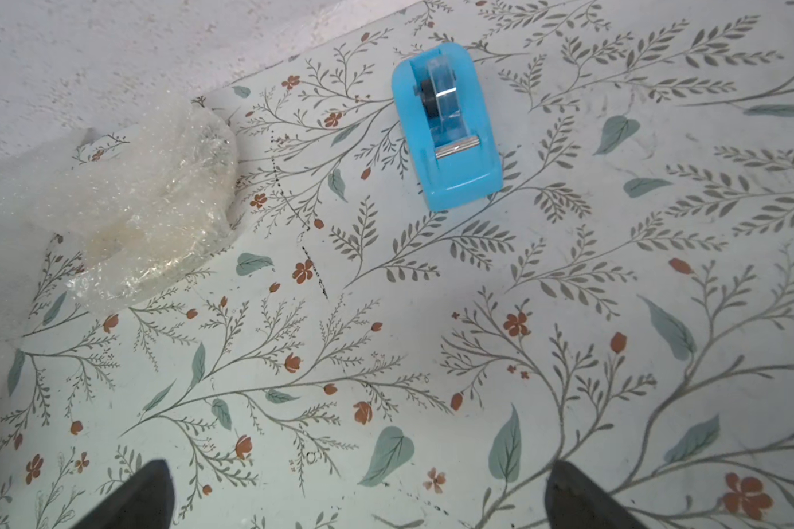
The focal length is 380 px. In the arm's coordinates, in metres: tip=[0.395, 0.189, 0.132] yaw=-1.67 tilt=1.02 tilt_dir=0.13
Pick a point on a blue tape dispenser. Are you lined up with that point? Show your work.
Blue tape dispenser: at (449, 125)
Spot straight below the gripper: (446, 493)
Offset right in the picture ≈ 0.029 m
Offset up in the picture ≈ 0.194 m
Picture right, in the arm's axes = (cos(yaw), sin(yaw)) = (cos(-1.67), sin(-1.67)) = (-0.099, -0.995)
Picture up, in the arm's axes = (-sin(yaw), cos(yaw)) = (0.995, -0.099)
Move = offset right × picture right + offset up × picture up = 0.029 × (-0.099, -0.995) + 0.194 × (0.995, -0.099) = (0.190, -0.048) m
Goal = tip + move = (0.395, 0.189) + (0.190, -0.048) = (0.585, 0.141) m
Length of the move = √(0.190² + (-0.048)²) = 0.196 m
Lined up (within 0.02 m)? 0.196 ≥ 0.02, so no
